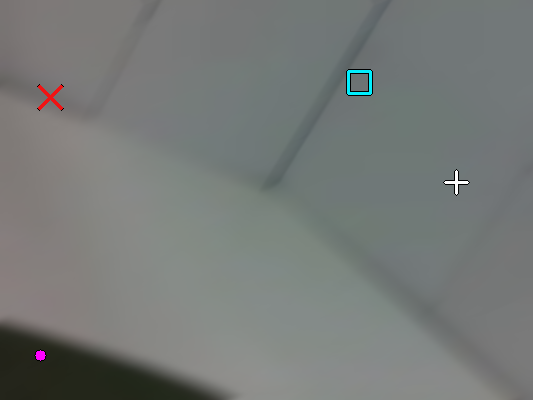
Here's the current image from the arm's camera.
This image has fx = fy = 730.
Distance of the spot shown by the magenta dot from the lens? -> 0.341m.
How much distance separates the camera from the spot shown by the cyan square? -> 1.231m.
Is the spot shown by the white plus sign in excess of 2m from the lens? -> No.
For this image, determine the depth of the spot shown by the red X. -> 0.970m.
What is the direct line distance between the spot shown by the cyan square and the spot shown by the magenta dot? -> 0.965m.
